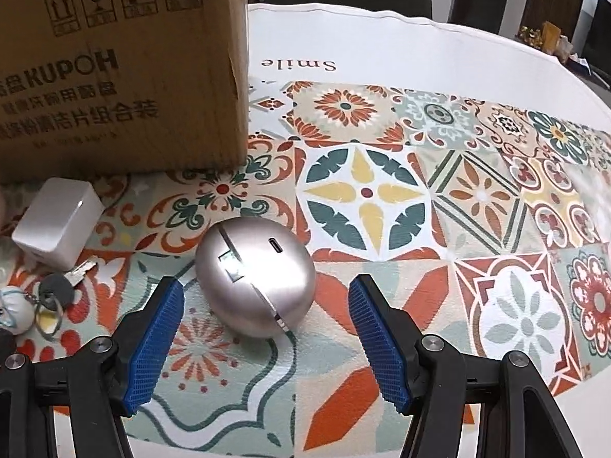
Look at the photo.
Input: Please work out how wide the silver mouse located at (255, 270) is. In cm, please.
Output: 4.9cm, roughly.
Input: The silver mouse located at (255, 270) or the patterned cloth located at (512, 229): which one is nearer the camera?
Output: Looks like the silver mouse.
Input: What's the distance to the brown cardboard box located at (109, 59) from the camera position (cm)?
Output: Close to 13.5cm.
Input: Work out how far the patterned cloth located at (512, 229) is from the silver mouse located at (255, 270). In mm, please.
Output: The distance is about 176mm.
